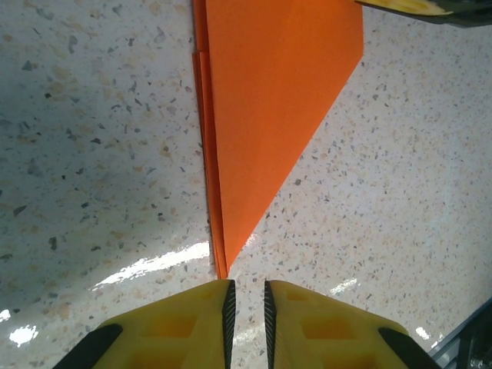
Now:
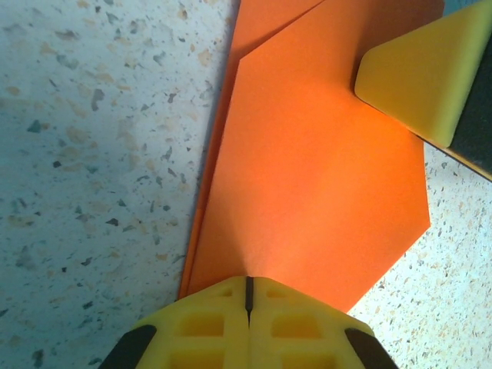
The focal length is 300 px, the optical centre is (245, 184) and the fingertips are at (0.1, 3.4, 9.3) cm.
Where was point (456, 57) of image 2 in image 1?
out of view
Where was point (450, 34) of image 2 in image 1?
out of view
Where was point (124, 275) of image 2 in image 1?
[110, 183]
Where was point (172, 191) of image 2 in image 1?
[140, 117]
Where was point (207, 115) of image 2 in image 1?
[161, 55]
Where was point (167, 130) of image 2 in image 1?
[131, 68]
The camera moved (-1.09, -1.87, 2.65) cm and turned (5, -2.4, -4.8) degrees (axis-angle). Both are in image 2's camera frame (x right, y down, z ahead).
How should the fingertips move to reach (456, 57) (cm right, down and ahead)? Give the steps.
Match in image 1: out of view, so can't triangulate
Depth ≈ 7.3 cm
Right of the camera = (x − centre x) × depth ÷ focal length = (456 − 245) × 7.3 ÷ 300 = 5.1 cm
Down from the camera = (y − centre y) × depth ÷ focal length = (57 − 184) × 7.3 ÷ 300 = -3.1 cm
From the fingertips = (right, down, depth) − fingertips = (5.1, -3.1, 7.3) − (0.1, 3.4, 9.3) = (5.0, -6.5, -2.0) cm
Between the fingers? no
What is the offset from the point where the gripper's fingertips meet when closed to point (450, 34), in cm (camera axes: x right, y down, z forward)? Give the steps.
Match in image 1: out of view, so can't triangulate
Depth ≈ 7.5 cm
Right of the camera = (x − centre x) × depth ÷ focal length = (450 − 245) × 7.5 ÷ 300 = 5.1 cm
Down from the camera = (y − centre y) × depth ÷ focal length = (34 − 184) × 7.5 ÷ 300 = -3.8 cm
From the fingertips = (right, down, depth) − fingertips = (5.1, -3.8, 7.5) − (0.1, 3.4, 9.3) = (5.0, -7.2, -1.8) cm
Between the fingers? no
